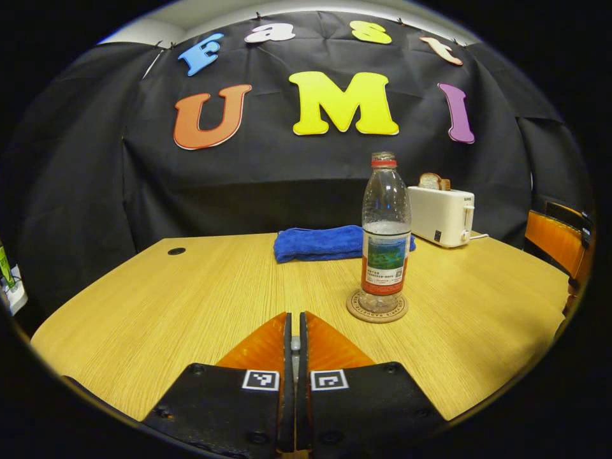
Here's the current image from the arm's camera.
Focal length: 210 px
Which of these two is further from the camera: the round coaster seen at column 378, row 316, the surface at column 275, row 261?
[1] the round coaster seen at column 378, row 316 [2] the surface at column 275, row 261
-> 2
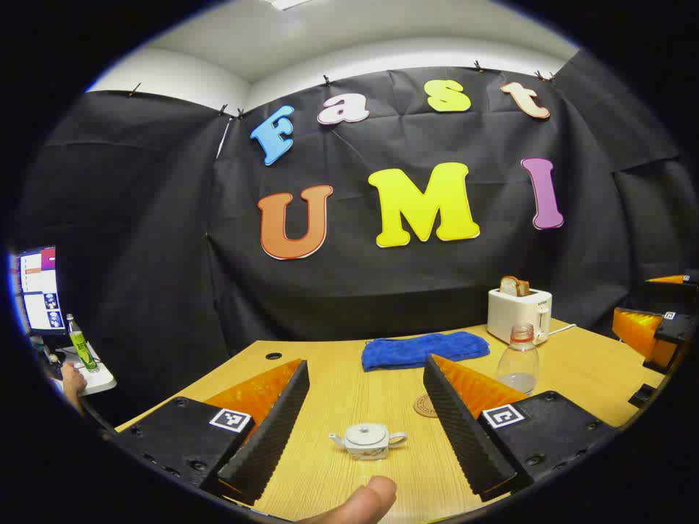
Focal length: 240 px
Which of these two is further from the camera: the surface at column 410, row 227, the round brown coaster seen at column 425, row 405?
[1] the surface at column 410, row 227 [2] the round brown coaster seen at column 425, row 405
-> 1
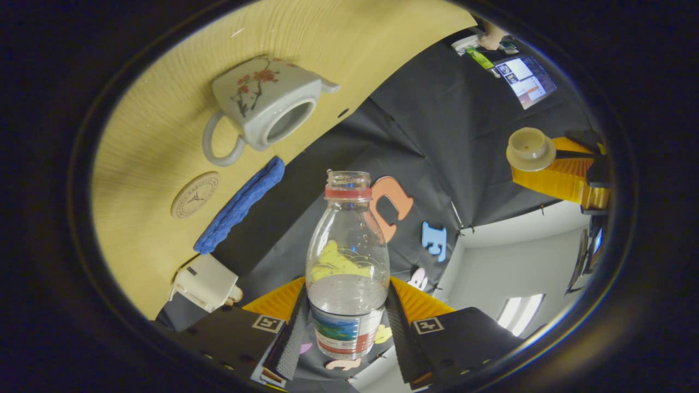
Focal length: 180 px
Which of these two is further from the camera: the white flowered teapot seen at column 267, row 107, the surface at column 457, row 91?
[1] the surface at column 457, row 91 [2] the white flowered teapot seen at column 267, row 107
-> 1
